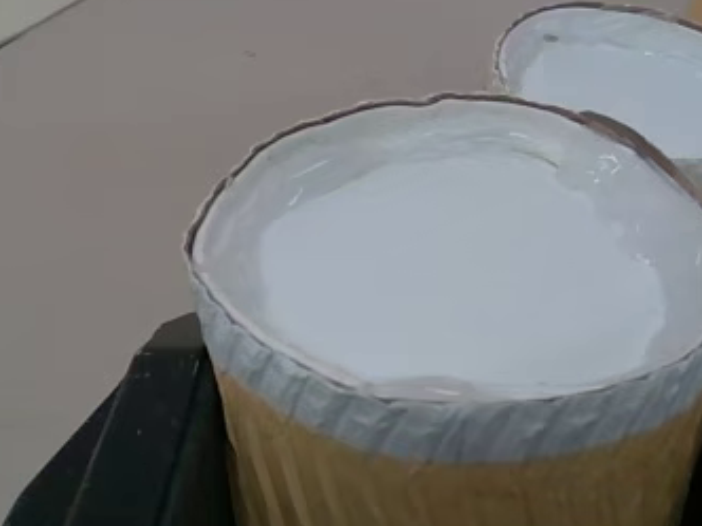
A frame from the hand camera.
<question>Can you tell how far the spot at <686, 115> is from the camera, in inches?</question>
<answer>5.4</answer>
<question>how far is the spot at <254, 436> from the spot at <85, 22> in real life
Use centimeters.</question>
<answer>27.4</answer>
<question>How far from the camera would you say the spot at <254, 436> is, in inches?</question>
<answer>2.8</answer>
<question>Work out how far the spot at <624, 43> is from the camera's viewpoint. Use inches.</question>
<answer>6.0</answer>
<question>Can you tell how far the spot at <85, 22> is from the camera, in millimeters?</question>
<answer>308</answer>
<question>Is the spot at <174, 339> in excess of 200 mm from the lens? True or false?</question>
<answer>False.</answer>
